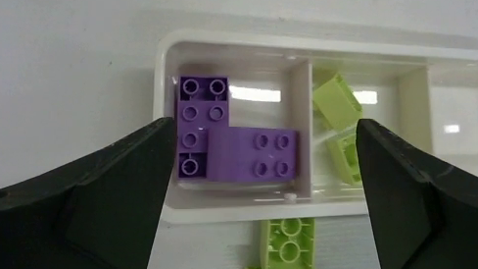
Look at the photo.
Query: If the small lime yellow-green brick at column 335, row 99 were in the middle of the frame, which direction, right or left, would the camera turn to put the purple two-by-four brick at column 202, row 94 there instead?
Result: Left.
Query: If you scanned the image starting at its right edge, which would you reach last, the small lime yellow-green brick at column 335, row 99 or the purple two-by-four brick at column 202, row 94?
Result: The purple two-by-four brick.
